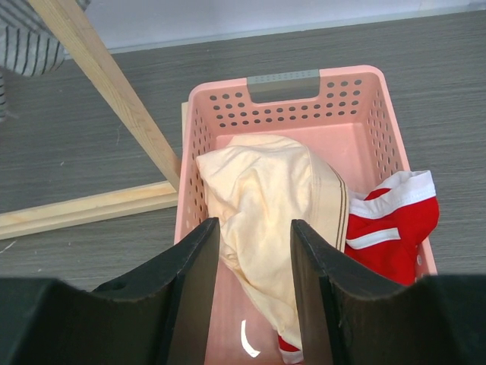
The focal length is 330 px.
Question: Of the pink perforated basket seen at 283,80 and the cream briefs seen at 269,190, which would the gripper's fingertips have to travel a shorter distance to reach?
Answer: the cream briefs

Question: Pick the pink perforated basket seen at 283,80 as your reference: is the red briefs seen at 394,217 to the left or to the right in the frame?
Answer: right

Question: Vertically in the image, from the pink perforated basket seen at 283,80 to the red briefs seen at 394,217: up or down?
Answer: down

